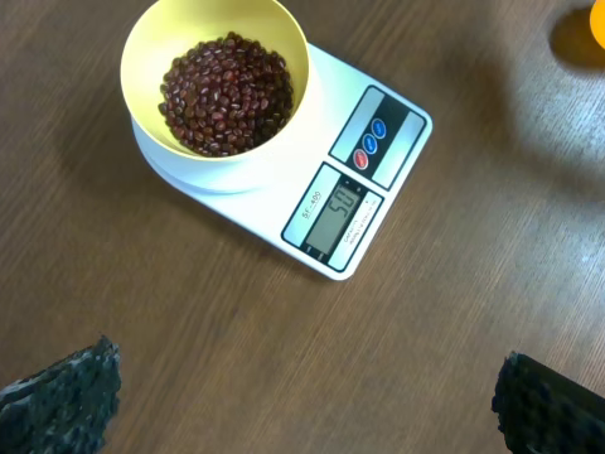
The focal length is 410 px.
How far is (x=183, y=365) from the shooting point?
316 mm

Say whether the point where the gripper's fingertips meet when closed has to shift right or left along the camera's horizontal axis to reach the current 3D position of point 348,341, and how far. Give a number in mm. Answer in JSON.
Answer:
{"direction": "right", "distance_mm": 34}

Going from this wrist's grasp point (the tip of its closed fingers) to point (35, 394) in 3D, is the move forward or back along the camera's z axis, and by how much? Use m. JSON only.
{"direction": "back", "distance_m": 0.025}

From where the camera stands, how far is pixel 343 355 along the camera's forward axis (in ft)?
1.04

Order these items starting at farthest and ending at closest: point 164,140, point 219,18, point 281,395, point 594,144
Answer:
point 594,144 > point 281,395 > point 219,18 > point 164,140

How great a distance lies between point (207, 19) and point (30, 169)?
0.627 ft

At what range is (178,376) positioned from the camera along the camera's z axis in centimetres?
31.5

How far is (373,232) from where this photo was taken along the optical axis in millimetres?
314

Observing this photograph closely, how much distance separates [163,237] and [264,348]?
11.9 centimetres

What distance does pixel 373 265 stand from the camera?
32.5 cm

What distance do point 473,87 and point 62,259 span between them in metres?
0.37

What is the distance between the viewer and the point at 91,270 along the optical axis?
0.33 m

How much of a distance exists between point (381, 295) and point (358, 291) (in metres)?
0.02

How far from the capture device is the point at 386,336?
0.32 meters

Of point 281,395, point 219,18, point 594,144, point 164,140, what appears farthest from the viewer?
point 594,144

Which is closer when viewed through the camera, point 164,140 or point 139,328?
point 164,140

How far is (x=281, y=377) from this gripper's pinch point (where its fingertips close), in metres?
0.23

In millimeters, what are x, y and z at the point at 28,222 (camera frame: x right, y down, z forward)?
(-220, -4, 333)

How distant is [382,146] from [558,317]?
19.6 cm

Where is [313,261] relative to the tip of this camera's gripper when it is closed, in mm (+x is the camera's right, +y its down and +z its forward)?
(6, -8, 213)

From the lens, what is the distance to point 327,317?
1.050ft

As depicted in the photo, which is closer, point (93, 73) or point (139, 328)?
point (139, 328)

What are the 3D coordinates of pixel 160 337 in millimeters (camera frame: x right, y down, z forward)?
(-109, 85, 319)

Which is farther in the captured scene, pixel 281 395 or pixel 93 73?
pixel 93 73

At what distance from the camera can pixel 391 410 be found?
0.31 m

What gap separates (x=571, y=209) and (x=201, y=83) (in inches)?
12.21

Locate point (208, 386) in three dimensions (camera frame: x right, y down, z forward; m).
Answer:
(-0.071, 0.122, 0.314)
